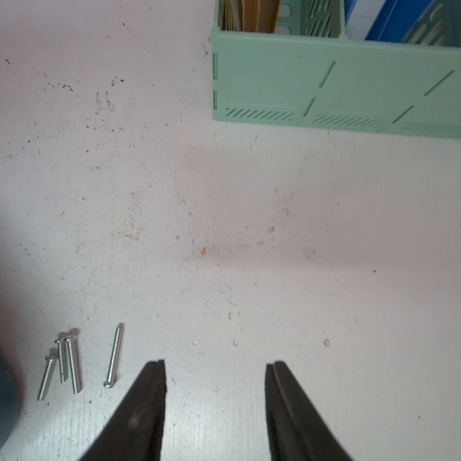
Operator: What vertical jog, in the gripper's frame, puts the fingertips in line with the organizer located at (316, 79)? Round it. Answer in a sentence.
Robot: In the gripper frame, the vertical correction needed to align with the organizer located at (316, 79) is 10 centimeters up.
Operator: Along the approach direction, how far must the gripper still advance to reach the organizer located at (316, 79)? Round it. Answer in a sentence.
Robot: The remaining forward travel before the fingers are even with the organizer located at (316, 79) is 16 centimeters.
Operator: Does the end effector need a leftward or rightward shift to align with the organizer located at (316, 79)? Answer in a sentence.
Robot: For alignment with the organizer located at (316, 79), the direction of travel is right.
